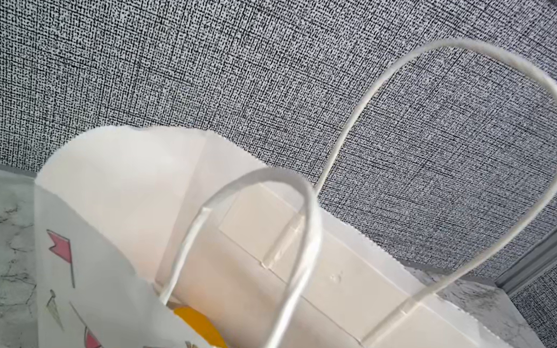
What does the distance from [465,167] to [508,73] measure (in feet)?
0.499

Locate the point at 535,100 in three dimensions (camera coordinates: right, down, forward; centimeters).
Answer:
(38.9, -10.3, 65.3)

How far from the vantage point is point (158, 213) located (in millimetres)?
211

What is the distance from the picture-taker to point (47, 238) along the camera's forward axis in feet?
0.455

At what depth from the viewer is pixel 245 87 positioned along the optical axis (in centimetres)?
49.1

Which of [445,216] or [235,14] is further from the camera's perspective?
[445,216]

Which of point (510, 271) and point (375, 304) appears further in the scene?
point (510, 271)

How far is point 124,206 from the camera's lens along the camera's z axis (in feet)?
0.617

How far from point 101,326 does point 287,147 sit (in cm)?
44.3

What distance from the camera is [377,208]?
0.690m

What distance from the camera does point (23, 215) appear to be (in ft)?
1.278

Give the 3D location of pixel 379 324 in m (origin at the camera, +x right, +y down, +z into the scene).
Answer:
(0.056, 0.081, 0.213)

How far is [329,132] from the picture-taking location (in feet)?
1.864

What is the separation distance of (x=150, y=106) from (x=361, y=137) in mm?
321

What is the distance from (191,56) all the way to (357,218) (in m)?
0.406

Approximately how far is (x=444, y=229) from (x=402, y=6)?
1.435 ft

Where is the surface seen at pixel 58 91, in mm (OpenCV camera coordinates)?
(-277, -98, 424)

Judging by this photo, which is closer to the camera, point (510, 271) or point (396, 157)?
point (396, 157)

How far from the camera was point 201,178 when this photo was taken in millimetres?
214

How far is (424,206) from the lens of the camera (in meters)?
0.719

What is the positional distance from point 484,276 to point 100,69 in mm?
872

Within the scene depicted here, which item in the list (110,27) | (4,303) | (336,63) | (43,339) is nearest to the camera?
(43,339)

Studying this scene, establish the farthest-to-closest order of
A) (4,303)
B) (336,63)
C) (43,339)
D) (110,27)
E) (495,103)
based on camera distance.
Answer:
(495,103) → (336,63) → (110,27) → (4,303) → (43,339)
